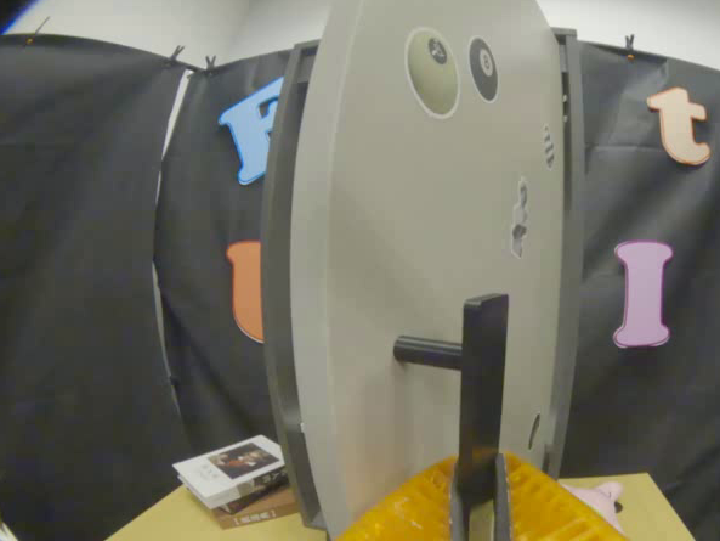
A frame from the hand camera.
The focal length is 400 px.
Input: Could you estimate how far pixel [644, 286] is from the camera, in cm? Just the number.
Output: 80.2
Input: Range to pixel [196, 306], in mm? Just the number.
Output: 1127
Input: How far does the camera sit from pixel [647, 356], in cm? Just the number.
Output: 79.9
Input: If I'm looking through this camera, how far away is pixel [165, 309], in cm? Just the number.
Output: 115.9
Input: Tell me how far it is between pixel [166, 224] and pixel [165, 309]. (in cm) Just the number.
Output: 29.6
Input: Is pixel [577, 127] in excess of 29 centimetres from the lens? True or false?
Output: True.
